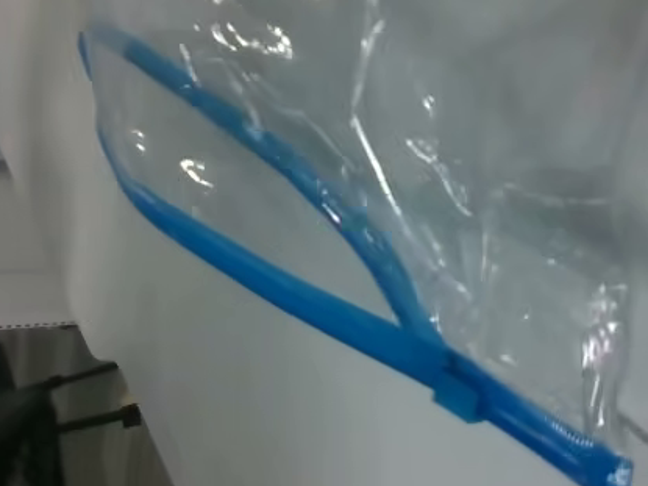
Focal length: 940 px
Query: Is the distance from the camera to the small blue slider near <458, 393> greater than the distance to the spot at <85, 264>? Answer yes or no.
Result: No
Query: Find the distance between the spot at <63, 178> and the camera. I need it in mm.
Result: 674mm
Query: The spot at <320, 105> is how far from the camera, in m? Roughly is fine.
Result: 0.32m
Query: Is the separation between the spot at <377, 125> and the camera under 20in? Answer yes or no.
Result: Yes
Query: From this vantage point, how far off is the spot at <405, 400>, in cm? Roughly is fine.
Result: 28cm
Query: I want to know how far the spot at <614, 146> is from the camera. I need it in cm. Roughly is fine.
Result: 20cm
